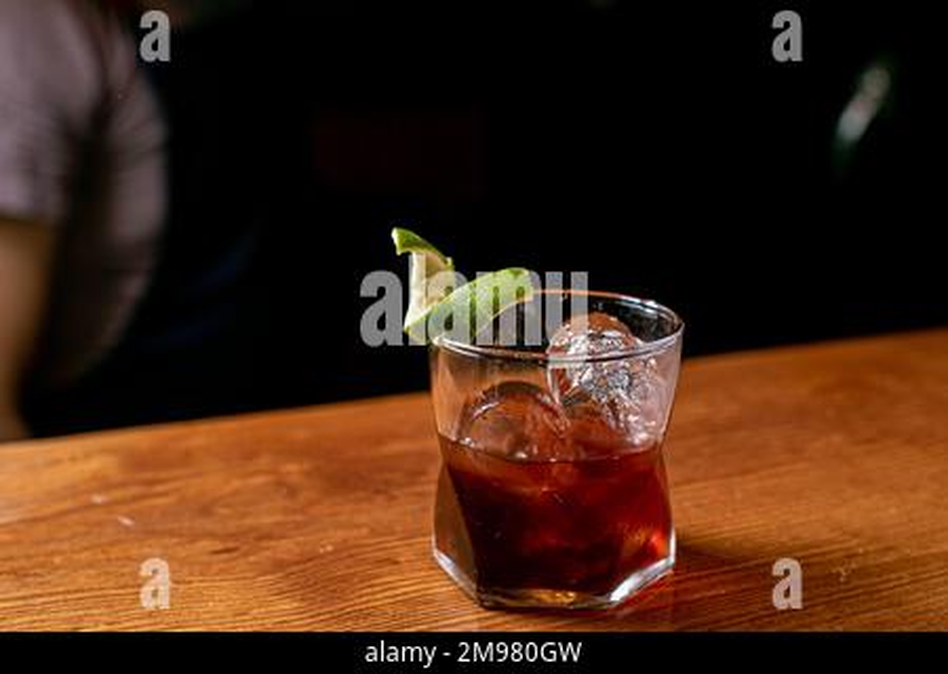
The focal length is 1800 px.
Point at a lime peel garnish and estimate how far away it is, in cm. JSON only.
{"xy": [453, 295], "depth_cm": 62.1}
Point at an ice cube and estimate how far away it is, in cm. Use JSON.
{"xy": [605, 384], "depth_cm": 60.8}
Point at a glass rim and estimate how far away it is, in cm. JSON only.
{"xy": [578, 357], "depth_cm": 59.9}
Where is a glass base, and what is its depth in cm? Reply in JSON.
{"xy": [555, 595], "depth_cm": 61.6}
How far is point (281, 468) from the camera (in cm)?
74.5
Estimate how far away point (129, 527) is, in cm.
68.6
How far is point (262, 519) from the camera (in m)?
0.692
